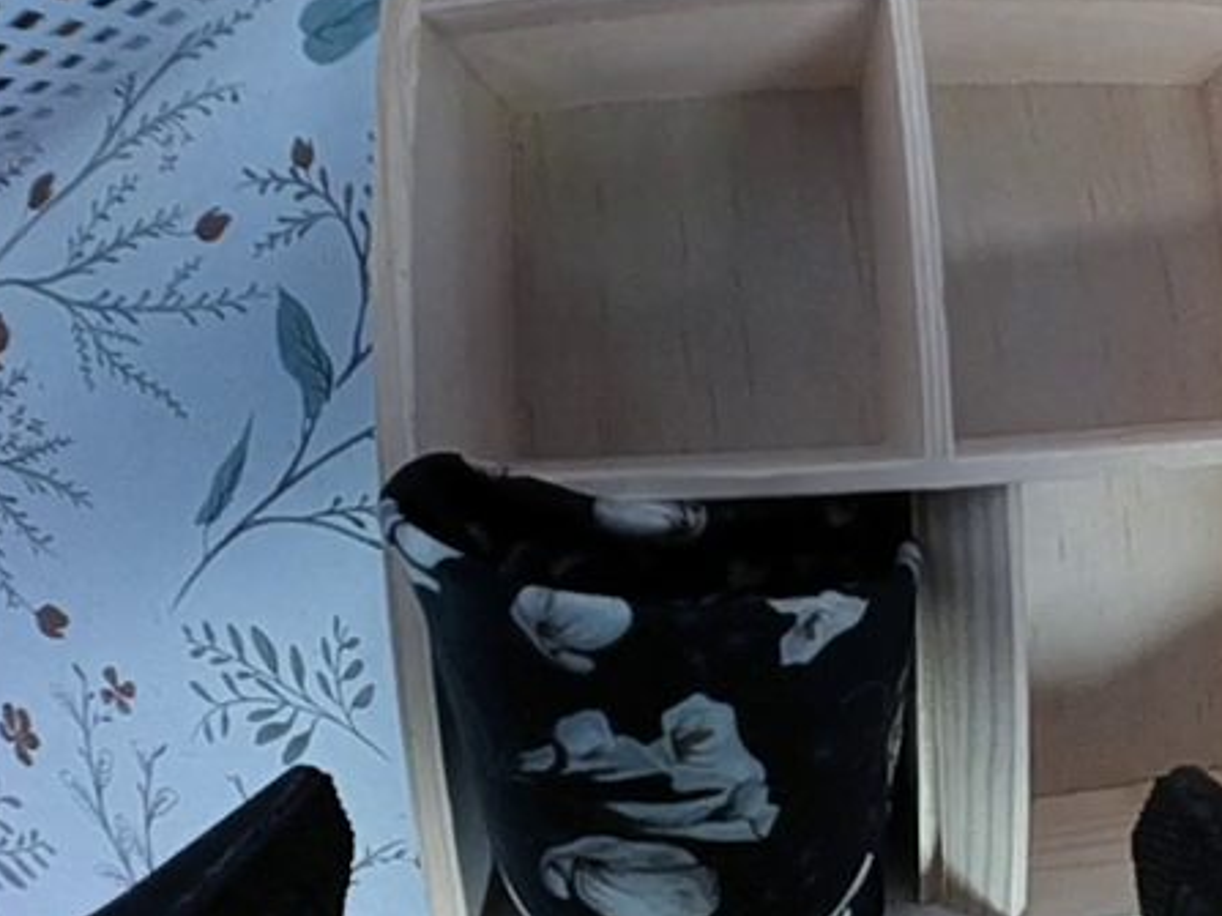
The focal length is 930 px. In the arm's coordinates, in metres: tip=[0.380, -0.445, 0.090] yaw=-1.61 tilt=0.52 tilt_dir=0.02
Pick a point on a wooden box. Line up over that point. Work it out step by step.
Wooden box: at (1001, 231)
Where the gripper would land: (745, 824)
Error right in the image ≈ 0.048 m
Error up in the image ≈ 0.084 m
Image right, in the arm's axes = (cos(yaw), sin(yaw)) = (cos(-1.61), sin(-1.61)) = (-0.039, -0.999)
Image up, in the arm's axes = (-sin(yaw), cos(yaw)) = (0.999, -0.039)
Move = error right × image right + error up × image up = 0.048 × (-0.039, -0.999) + 0.084 × (0.999, -0.039) = (0.082, -0.051) m
New position = tip + move = (0.380, -0.445) + (0.082, -0.051) = (0.462, -0.496) m
Distance to move = √(0.082² + (-0.051)²) = 0.097 m
Lined up before moving (within 0.02 m)? 0.097 ≥ 0.02, so no
